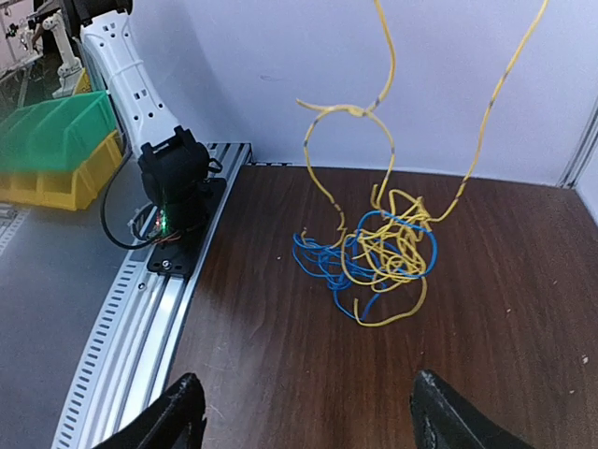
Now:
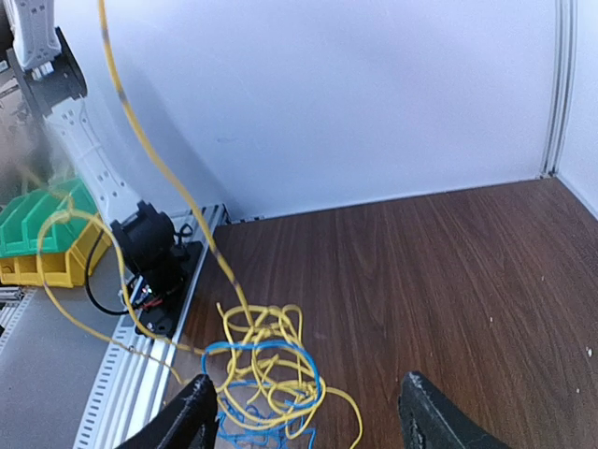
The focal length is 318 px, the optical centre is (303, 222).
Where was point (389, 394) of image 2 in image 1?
[413, 365]
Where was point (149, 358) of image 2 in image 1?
[162, 299]
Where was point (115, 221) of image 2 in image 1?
[147, 143]
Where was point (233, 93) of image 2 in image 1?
[289, 32]
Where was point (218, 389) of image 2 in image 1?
[240, 341]
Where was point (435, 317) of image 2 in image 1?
[460, 298]
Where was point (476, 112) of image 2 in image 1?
[520, 110]
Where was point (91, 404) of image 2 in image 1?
[91, 344]
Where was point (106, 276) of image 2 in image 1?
[112, 203]
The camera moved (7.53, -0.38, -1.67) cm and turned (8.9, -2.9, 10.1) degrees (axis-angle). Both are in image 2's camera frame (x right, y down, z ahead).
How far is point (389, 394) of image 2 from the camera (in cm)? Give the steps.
Match in image 1: (413, 365)
Lens distortion: too large to triangulate
Depth by eye ~ 29.3 cm
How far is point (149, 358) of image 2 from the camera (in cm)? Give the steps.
Match in image 1: (162, 299)
Lens distortion: too large to triangulate
Depth by eye ~ 37.8 cm
